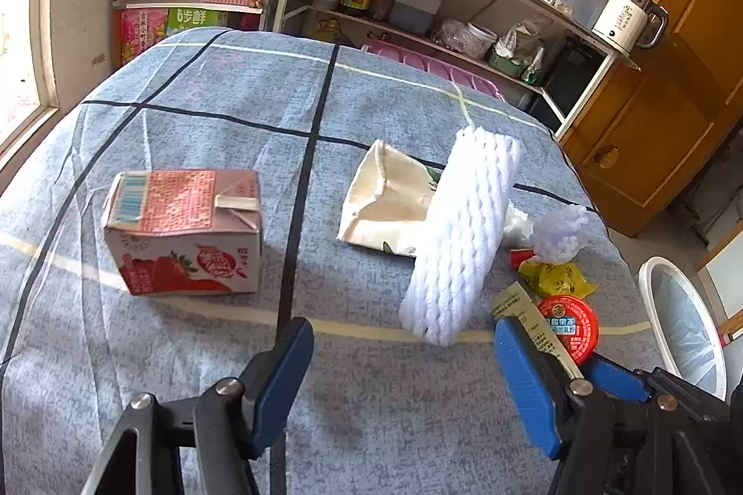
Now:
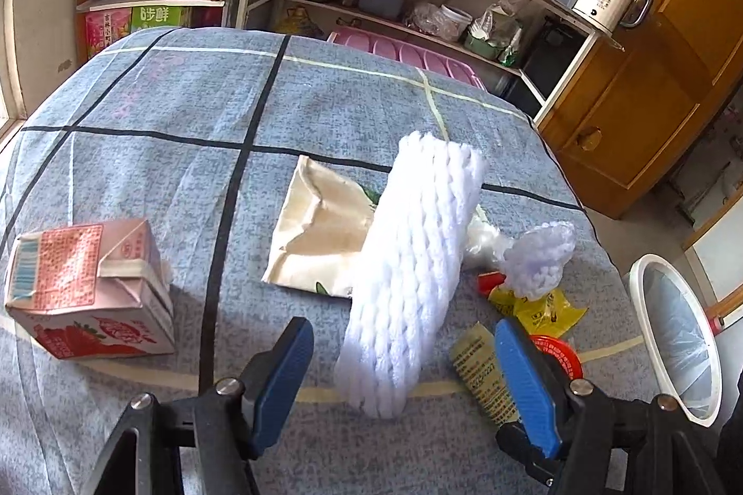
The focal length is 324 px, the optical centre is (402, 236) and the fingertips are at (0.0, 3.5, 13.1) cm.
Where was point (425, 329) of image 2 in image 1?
[466, 286]
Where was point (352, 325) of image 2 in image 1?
[414, 277]
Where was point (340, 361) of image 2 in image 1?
[402, 307]
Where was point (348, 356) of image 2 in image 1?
[407, 303]
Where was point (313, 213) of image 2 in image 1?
[382, 188]
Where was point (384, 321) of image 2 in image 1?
[433, 277]
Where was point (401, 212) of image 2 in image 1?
[460, 185]
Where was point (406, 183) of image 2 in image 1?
[462, 163]
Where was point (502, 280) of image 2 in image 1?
[530, 253]
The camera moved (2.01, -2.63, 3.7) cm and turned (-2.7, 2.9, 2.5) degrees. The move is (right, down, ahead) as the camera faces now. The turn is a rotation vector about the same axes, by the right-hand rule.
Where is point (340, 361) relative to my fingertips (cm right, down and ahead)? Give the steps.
In image 1: (402, 307)
Lens distortion: too large to triangulate
Depth: about 11.6 cm
Right of the camera: about -2.4 cm
Down from the camera: about 4.8 cm
From the fingertips = (right, down, depth) - fingertips = (-2.4, 4.8, 11.6) - (0.0, 3.5, 13.1) = (-2.4, 1.3, -1.5) cm
Between the fingers? maybe
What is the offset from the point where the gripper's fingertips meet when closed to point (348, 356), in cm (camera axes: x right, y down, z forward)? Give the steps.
In image 1: (407, 303)
Lens distortion: too large to triangulate
Depth: about 11.5 cm
Right of the camera: about -2.0 cm
Down from the camera: about 4.5 cm
From the fingertips = (right, down, depth) - fingertips = (-2.0, 4.5, 11.5) - (0.0, 3.5, 13.1) = (-2.0, 1.0, -1.6) cm
Between the fingers? maybe
